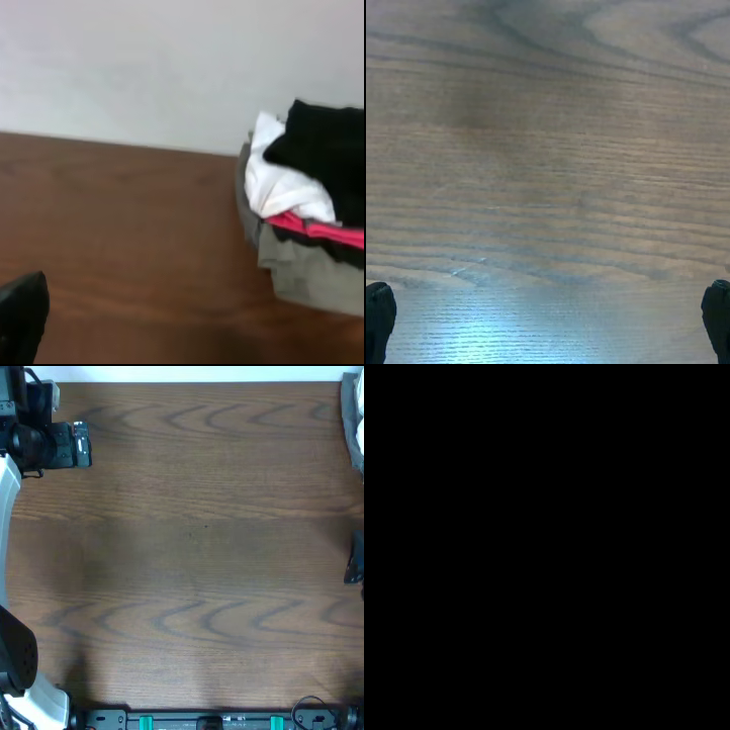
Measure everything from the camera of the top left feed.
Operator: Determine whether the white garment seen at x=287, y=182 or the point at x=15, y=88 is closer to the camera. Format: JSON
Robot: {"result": "white garment seen at x=287, y=182"}
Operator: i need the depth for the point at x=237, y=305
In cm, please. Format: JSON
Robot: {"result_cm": 36.4}
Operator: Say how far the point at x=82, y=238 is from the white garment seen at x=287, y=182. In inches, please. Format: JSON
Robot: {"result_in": 10.6}
